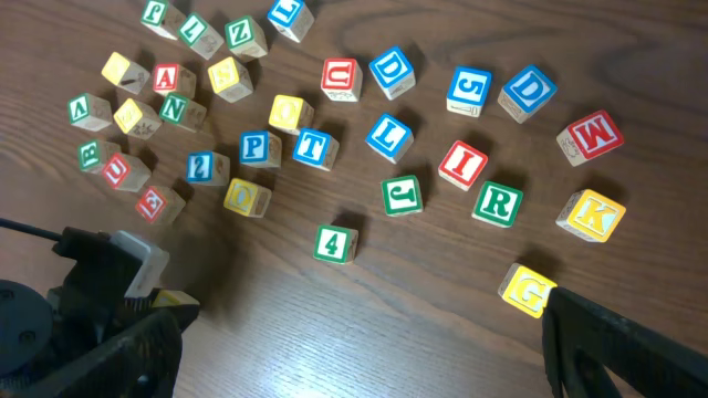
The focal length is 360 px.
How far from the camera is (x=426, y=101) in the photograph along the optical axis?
33.6cm

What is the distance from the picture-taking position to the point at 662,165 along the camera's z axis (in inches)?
11.11

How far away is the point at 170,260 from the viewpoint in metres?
0.39

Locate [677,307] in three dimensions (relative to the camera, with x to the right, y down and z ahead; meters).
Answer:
(0.249, 0.084, 0.270)

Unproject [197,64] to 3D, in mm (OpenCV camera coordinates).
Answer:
(-175, -152, 409)

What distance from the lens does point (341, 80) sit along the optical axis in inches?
12.92

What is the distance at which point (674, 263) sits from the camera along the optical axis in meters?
0.27

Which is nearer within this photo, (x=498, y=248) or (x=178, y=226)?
(x=498, y=248)

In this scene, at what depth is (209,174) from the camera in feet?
1.16

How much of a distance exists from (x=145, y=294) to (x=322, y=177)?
0.18 metres

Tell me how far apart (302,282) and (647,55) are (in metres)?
0.36

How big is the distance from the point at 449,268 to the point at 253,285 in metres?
0.19

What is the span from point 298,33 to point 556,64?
0.24 m

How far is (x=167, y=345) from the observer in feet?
0.29

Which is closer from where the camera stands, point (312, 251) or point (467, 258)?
point (467, 258)

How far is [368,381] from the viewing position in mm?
324

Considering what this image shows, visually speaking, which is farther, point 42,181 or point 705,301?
point 42,181
